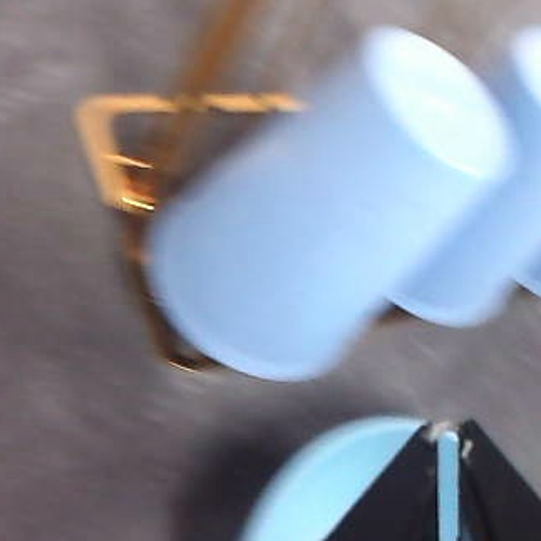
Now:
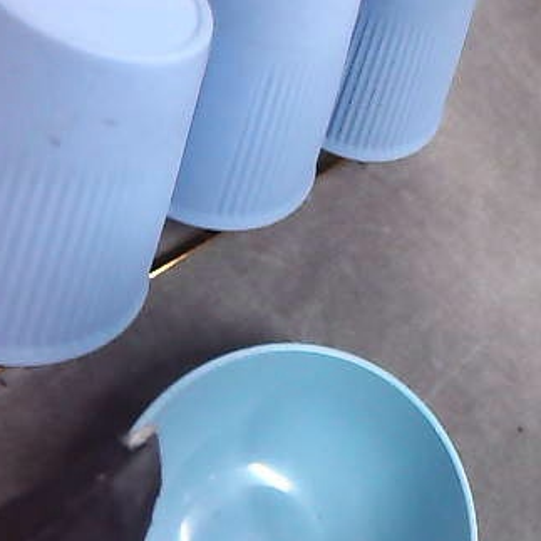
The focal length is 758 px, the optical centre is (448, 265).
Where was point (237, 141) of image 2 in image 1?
[467, 248]
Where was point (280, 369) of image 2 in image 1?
hidden
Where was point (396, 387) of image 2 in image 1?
hidden
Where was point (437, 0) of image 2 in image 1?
out of view
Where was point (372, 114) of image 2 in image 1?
out of view
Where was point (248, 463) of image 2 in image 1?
hidden
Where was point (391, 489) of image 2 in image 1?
out of view
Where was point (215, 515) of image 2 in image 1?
out of view
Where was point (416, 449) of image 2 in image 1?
out of view
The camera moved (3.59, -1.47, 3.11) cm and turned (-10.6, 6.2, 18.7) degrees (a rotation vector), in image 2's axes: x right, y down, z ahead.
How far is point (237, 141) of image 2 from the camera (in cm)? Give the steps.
In image 1: (467, 248)
Lens distortion: small
Corrected for the turn = (467, 248) rotated by (10.6, -6.2, -18.7) degrees = (356, 116)
Parallax in x = 356 − 237 = 119 px
Pixels from centre = 356 − 448 = -92 px
Depth = (focal length × move right − pixels from centre × move ahead) ÷ parallax = (758 × 3.59 − (-92) × 3.11) ÷ 119 = (2721.22 − (-286.12)) ÷ 119 = 3007.34 ÷ 119 = 25.3 cm
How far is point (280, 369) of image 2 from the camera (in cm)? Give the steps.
In image 1: hidden, so can't triangulate
Depth by eye ≈ 26.6 cm
